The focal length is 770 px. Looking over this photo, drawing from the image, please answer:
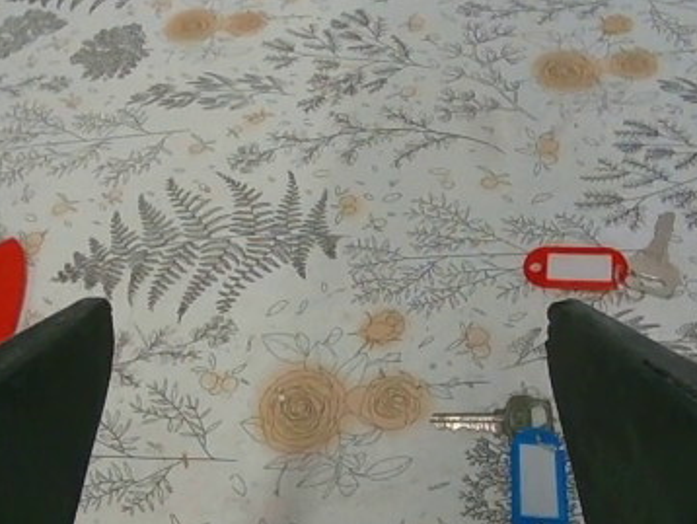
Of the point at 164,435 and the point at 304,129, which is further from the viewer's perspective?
the point at 304,129

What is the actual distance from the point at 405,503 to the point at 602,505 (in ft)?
0.68

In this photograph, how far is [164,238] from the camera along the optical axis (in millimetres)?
420

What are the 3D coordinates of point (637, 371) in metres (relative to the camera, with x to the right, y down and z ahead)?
(0.041, 0.015, 0.109)

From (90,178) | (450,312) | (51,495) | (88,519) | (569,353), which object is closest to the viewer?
(51,495)

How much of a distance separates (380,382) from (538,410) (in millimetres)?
71

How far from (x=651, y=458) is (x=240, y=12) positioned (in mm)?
494

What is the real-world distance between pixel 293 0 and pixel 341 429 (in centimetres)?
32.9

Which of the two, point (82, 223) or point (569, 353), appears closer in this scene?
point (569, 353)

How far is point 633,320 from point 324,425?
0.495ft

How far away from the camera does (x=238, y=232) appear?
416 millimetres

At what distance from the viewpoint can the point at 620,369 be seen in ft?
0.38

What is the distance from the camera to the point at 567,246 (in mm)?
380

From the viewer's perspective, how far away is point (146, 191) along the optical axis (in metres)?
0.44

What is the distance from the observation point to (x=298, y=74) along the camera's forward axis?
19.22 inches

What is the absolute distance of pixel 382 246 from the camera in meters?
0.40

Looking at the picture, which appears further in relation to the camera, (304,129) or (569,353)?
(304,129)

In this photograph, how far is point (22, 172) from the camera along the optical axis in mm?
465

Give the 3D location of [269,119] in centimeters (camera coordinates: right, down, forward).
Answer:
(-4.9, -8.8, 46.7)

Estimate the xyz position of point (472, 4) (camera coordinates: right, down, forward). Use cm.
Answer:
(8.4, -17.5, 51.1)

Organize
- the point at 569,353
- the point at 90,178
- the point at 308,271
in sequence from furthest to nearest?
1. the point at 90,178
2. the point at 308,271
3. the point at 569,353

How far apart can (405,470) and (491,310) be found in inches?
3.49

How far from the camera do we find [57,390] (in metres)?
0.12
